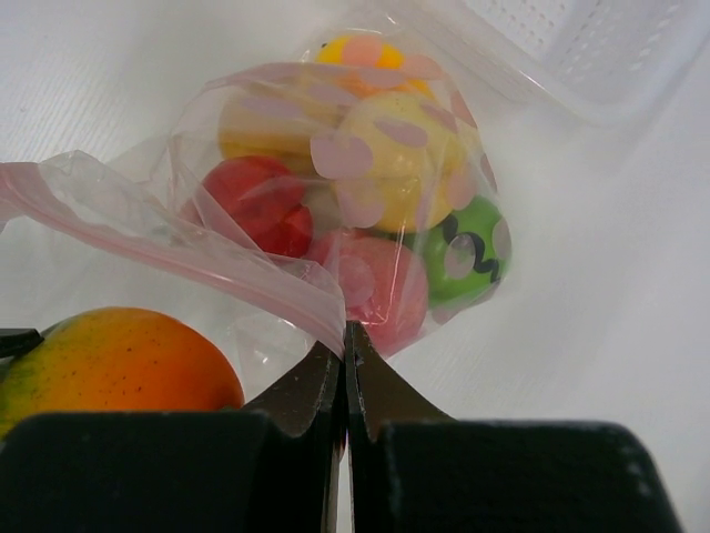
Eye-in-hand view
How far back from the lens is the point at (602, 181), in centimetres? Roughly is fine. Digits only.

36

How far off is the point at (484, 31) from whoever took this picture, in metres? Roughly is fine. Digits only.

0.23

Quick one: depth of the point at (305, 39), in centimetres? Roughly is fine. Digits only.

31

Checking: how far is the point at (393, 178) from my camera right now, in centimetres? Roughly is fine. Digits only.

25

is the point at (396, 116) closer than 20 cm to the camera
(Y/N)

N.

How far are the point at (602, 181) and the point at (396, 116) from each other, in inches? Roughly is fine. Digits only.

8

